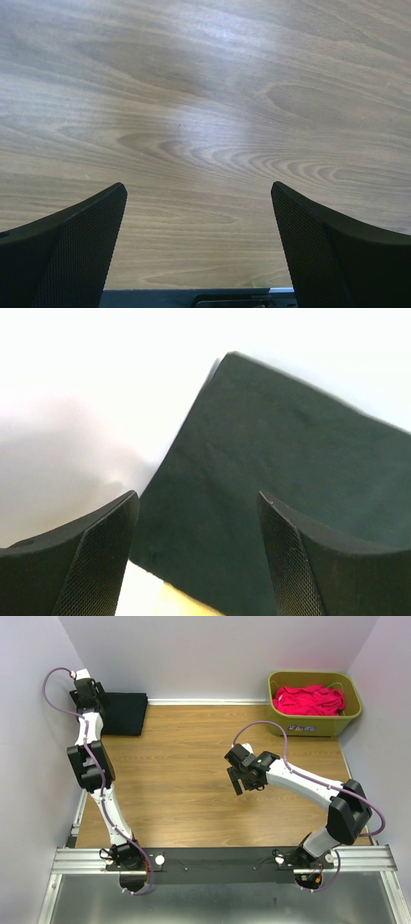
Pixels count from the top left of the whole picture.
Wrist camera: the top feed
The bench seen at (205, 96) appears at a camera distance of 9 inches.
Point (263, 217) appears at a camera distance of 12 inches.
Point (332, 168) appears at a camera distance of 11 inches.
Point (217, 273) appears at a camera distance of 13 inches.
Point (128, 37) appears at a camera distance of 7 inches.
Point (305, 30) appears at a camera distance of 8 inches.
